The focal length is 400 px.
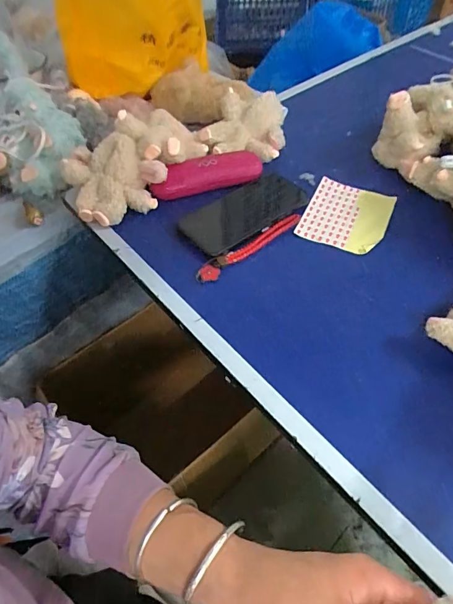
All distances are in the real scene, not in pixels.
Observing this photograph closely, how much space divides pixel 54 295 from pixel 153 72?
14.48 inches

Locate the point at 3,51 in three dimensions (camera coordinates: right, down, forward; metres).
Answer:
(-0.329, -0.369, 0.596)

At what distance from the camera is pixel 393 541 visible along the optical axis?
293 millimetres

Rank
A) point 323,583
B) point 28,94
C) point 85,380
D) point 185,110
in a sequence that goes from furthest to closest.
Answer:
point 85,380
point 185,110
point 28,94
point 323,583

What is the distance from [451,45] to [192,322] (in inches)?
33.79

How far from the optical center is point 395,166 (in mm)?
545

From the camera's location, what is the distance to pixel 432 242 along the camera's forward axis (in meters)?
0.478

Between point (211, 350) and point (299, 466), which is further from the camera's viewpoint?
point (299, 466)

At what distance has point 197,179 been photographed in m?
0.520

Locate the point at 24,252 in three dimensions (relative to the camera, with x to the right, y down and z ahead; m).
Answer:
(-0.260, -0.063, 0.521)

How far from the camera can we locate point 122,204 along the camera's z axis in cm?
48.8

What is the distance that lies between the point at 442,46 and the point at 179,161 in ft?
2.295

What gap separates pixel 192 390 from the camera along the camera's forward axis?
0.916 m

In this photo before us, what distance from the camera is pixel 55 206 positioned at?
1.901 ft

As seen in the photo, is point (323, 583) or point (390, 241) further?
point (390, 241)

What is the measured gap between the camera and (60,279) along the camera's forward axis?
0.571 meters

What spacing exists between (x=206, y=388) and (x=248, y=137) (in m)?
0.558

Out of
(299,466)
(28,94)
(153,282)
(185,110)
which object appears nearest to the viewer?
(153,282)

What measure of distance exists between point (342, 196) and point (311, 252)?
0.111 metres

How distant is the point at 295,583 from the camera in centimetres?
23.2

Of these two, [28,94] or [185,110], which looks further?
[185,110]

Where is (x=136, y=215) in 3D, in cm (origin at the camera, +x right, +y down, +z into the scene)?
(-11.5, -11.1, 51.6)

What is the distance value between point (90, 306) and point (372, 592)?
20.94 inches
